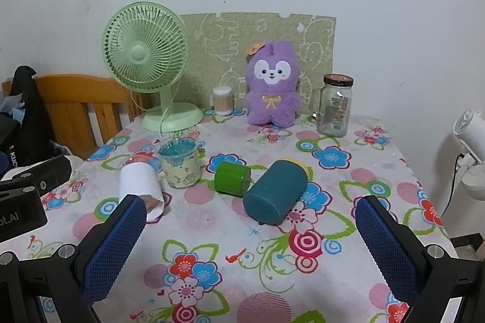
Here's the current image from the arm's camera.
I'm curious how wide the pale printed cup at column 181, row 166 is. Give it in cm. 6.3 cm
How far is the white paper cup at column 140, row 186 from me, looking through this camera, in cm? 33.0 cm
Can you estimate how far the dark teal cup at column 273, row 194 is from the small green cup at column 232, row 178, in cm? 7.9 cm
